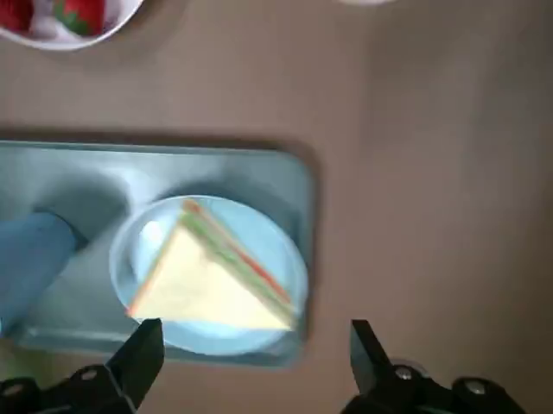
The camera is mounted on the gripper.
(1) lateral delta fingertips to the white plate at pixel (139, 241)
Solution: left: 12.4 centimeters
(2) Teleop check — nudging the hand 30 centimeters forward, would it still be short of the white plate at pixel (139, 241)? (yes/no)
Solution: no
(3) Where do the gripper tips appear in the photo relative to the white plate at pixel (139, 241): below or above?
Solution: below
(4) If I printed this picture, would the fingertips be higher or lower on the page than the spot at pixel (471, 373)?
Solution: higher
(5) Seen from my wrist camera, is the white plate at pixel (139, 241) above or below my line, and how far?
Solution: up: 0.4 centimeters
